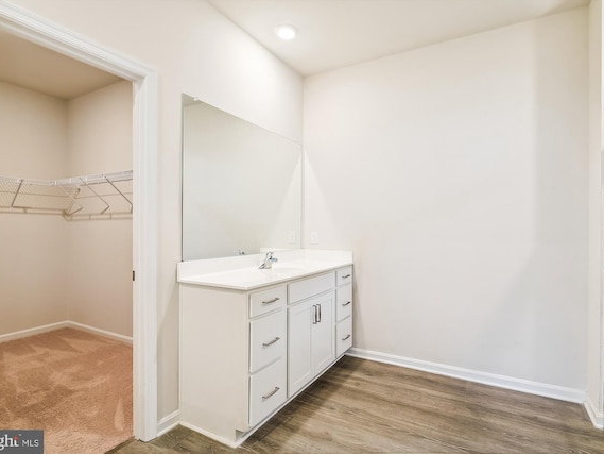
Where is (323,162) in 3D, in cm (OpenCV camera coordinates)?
(21, -63, 333)

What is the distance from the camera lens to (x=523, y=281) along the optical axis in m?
2.49

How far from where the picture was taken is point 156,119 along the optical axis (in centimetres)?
199

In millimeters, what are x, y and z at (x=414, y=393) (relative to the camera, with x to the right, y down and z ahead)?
(818, 1210, 2454)

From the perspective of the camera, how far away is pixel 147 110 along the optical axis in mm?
1936

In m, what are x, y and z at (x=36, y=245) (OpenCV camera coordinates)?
(-2.97, 0.20, 3.89)

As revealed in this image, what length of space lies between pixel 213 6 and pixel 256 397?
2.52 meters

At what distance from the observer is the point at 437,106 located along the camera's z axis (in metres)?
2.80

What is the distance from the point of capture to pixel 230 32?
2533 millimetres

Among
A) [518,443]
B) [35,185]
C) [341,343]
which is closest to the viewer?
[518,443]

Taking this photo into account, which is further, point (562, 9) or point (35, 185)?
point (35, 185)

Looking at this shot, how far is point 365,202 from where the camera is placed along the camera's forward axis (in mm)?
3104

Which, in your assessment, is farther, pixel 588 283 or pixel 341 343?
pixel 341 343

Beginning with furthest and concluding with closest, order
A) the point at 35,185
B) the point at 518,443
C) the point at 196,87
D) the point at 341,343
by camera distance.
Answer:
the point at 35,185 > the point at 341,343 > the point at 196,87 > the point at 518,443

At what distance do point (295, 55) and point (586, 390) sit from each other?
3390 millimetres

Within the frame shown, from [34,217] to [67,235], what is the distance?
1.25 ft

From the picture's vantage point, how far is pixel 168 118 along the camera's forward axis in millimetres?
2076

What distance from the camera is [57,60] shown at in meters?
3.09

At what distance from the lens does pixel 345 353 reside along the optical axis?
10.4ft

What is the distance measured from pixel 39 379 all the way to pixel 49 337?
123 cm

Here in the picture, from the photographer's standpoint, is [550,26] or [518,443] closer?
[518,443]

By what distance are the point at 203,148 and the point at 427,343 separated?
92.5 inches

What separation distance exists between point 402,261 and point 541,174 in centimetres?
121
